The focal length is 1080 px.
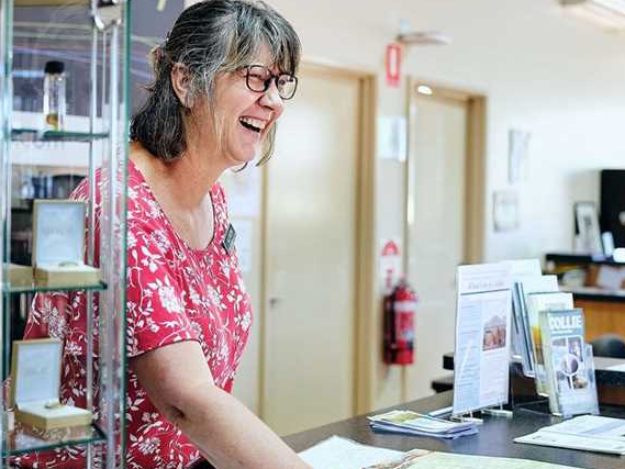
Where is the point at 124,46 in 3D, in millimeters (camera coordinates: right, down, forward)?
(-232, -232, 1358)

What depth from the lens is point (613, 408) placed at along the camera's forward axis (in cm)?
282

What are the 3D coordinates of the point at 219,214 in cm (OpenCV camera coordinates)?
(-18, -4, 213)

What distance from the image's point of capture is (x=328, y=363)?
19.3 feet

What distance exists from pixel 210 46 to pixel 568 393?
1.30 meters

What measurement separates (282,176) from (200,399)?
3992 mm

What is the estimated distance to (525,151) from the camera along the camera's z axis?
782 cm

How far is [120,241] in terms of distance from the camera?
1363mm

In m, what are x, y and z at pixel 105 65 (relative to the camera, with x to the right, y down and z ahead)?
(-0.26, -0.21, 1.37)

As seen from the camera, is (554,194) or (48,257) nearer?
(48,257)

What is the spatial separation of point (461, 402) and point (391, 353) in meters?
3.66

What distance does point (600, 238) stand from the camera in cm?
902

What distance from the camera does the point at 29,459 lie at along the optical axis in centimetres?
152

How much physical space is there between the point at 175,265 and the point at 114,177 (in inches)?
18.6

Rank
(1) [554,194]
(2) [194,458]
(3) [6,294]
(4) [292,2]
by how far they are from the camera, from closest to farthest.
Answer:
(3) [6,294] < (2) [194,458] < (4) [292,2] < (1) [554,194]

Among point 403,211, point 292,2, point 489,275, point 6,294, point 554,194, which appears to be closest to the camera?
point 6,294

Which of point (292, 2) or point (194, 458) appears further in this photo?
point (292, 2)

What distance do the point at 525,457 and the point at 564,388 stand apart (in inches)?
21.2

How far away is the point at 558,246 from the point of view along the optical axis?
8500 millimetres

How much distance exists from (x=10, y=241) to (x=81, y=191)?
8.5 inches

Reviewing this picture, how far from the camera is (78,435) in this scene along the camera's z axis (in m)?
1.30

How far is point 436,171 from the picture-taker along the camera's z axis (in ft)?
22.6

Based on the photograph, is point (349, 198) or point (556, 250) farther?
point (556, 250)
